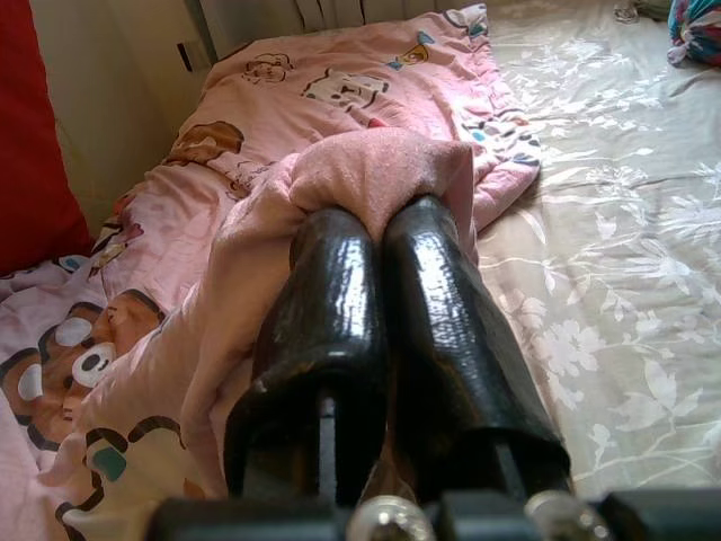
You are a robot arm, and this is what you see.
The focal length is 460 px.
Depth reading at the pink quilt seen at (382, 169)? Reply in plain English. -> It's 8.3 cm away.
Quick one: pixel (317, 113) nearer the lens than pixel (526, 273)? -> No
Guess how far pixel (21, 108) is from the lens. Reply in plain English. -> The depth is 59.0 cm.
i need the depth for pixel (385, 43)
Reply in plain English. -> Looks like 108.3 cm.
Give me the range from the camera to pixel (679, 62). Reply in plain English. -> 84.1 cm or so.
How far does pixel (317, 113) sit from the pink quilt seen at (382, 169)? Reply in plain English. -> Around 85.2 cm, point to point.
